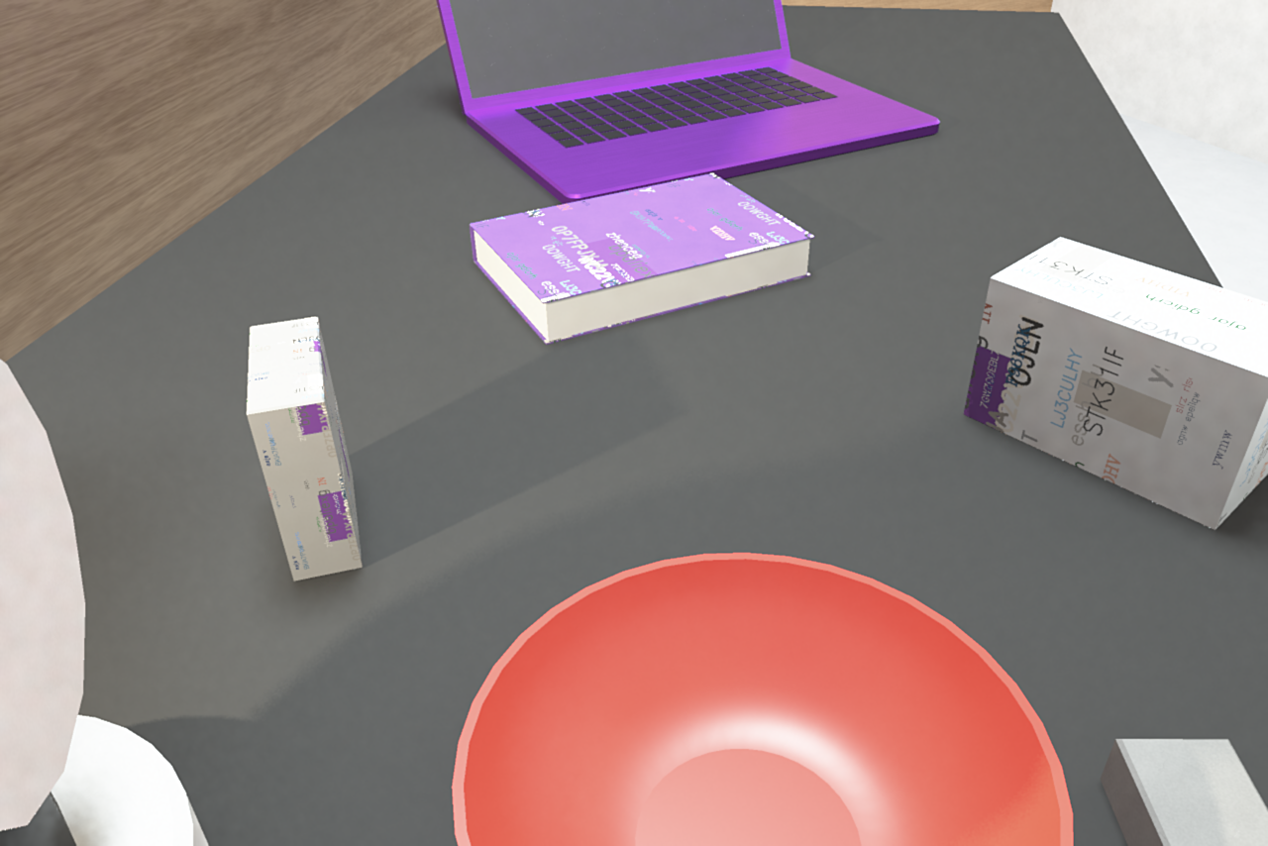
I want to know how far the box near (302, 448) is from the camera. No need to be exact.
roughly 38 cm
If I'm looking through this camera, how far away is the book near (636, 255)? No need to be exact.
roughly 60 cm
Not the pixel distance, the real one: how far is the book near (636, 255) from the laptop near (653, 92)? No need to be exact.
roughly 37 cm
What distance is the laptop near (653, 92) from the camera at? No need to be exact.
roughly 92 cm
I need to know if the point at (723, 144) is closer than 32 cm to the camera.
no
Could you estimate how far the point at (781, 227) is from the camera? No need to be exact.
roughly 63 cm
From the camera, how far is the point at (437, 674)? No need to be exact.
roughly 37 cm
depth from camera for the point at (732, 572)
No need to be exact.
roughly 35 cm
